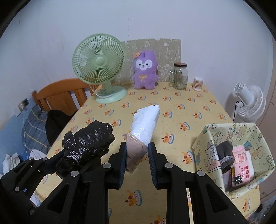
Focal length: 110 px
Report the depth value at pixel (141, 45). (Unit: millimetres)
506
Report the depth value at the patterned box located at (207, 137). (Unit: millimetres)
168
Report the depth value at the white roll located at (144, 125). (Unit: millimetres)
128
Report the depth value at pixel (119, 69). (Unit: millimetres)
417
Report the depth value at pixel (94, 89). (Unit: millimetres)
686
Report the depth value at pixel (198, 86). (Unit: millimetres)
493
